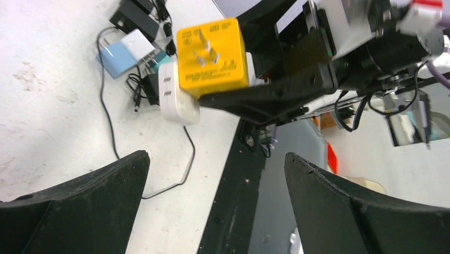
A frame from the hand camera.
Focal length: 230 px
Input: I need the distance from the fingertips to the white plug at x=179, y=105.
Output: ~3.1 inches
